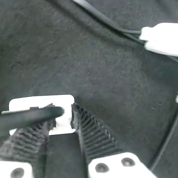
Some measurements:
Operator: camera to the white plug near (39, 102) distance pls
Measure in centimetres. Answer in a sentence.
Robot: Along the camera's viewing axis, the white plug near (39, 102) is 13.0 cm out.
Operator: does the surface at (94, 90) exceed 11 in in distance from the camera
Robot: no
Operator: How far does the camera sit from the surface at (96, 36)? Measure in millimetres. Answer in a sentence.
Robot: The distance from the camera to the surface at (96, 36) is 137 mm.
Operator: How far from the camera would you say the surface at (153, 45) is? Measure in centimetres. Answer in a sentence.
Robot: Relative to the camera, the surface at (153, 45) sits at a depth of 12.3 cm.
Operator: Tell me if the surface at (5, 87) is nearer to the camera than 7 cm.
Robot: no
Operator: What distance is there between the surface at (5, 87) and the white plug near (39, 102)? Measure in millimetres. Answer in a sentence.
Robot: Measured point to point, the surface at (5, 87) and the white plug near (39, 102) are 30 mm apart.
